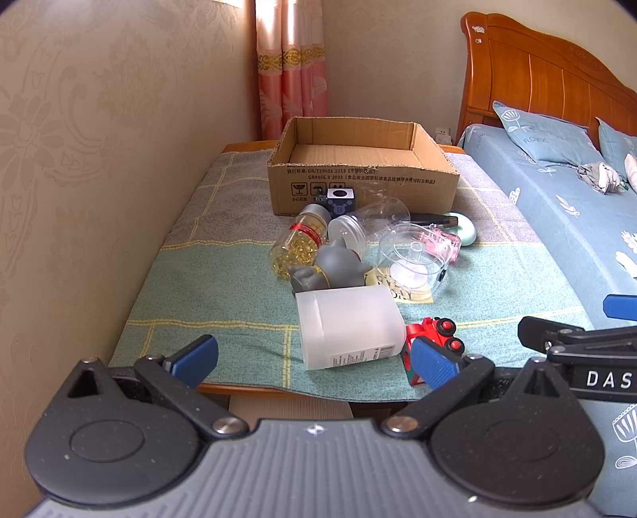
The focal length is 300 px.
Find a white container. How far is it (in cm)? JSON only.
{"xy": [346, 326], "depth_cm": 22.8}
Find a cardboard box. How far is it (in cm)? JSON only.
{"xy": [377, 157], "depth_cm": 53.0}
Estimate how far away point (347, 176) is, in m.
0.361
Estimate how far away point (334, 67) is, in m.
1.229
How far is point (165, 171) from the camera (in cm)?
37.5
